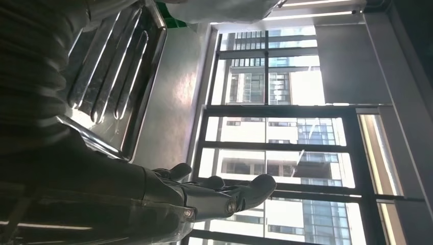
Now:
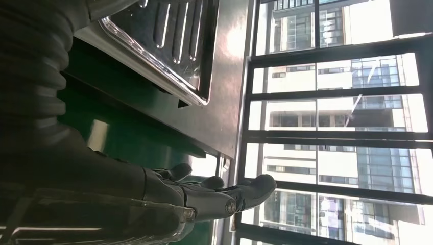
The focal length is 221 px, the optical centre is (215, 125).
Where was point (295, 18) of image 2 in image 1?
[251, 75]
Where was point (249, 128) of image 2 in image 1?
[200, 175]
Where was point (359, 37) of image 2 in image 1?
[301, 99]
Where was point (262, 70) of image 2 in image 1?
[217, 118]
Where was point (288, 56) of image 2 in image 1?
[242, 108]
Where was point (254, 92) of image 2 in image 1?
[206, 139]
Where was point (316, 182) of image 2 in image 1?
[264, 234]
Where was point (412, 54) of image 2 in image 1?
[341, 119]
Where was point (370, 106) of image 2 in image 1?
[313, 159]
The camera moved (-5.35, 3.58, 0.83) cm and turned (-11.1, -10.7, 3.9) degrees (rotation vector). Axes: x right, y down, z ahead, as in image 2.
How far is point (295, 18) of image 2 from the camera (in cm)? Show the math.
In image 1: (251, 75)
Lens distortion: small
With the camera's turn undone = (251, 75) rotated by (11.1, 10.7, -3.9) degrees = (294, 19)
Parallax in x = 294 - 295 = -1 px, too small to triangulate
Estimated depth ≈ 329.2 cm
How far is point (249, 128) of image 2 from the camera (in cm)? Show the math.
In image 1: (200, 175)
Lens distortion: small
With the camera's turn undone = (200, 175) rotated by (11.1, 10.7, -3.9) degrees = (243, 131)
Parallax in x = 243 - 249 = -6 px, too small to triangulate
Estimated depth ≈ 305.5 cm
